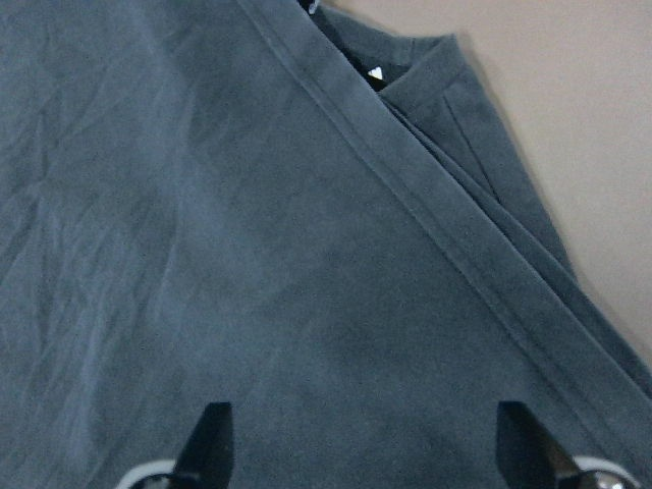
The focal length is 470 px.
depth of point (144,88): 10.1 inches
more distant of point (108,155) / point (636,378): Point (108,155)
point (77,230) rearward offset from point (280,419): 2.5 inches
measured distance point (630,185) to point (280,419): 6.4 inches
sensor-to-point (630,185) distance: 6.7 inches
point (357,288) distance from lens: 7.6 inches
